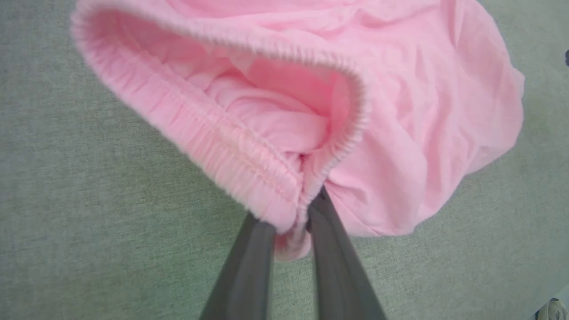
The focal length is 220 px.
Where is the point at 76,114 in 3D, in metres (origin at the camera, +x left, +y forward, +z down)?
(0.109, 0.113, -0.020)

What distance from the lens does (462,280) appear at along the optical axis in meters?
0.162

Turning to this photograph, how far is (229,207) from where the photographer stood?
12.2 centimetres

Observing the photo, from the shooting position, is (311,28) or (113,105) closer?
(113,105)

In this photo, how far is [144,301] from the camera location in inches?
4.10

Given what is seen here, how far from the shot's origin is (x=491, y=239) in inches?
6.97

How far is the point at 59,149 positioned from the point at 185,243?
0.080 metres

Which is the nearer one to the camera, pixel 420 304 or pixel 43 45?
pixel 43 45

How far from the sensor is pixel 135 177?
0.372ft

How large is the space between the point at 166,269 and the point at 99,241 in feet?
0.115

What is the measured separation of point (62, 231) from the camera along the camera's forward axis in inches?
3.97

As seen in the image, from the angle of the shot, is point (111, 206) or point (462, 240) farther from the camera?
point (462, 240)

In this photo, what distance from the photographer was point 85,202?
4.16 inches

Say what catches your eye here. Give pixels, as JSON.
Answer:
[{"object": "garment", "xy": [414, 124]}]

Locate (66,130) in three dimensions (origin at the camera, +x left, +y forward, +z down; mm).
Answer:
(112, 110, -11)

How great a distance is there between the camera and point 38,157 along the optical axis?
4.11 inches

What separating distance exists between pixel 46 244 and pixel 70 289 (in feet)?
0.079

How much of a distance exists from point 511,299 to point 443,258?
0.093m
